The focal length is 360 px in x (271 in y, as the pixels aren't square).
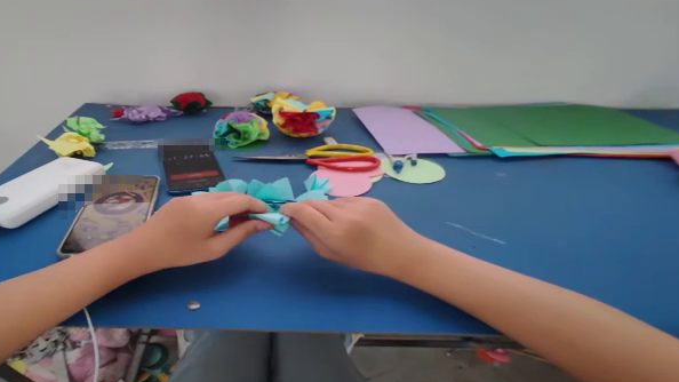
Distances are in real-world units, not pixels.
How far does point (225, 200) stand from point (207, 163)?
21.7cm

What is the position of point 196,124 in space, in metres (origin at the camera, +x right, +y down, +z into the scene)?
(-0.259, -0.163, 0.625)

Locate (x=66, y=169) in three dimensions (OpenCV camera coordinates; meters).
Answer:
(-0.329, -0.036, 0.375)

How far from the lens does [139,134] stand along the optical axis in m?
0.546

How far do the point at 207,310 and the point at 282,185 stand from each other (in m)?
0.208

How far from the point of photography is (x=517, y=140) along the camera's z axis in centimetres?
68.4

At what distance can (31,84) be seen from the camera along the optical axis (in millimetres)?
590

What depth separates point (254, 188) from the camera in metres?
0.404

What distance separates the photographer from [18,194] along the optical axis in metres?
0.316

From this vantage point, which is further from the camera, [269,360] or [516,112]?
[516,112]

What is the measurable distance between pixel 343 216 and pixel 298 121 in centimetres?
31.9

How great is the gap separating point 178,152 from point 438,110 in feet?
1.735

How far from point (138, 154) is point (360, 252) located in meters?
0.393

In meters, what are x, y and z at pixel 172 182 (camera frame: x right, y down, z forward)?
(-0.207, -0.015, 0.417)

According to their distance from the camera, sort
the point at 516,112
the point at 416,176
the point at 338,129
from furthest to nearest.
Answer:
the point at 516,112 > the point at 338,129 > the point at 416,176

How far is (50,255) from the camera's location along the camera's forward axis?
277 millimetres

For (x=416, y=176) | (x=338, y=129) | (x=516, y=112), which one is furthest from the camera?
(x=516, y=112)

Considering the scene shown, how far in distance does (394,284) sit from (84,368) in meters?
0.954

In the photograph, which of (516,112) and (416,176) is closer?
(416,176)

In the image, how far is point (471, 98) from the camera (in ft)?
2.719

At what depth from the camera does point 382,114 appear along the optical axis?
0.723m

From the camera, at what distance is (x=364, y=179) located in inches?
19.77
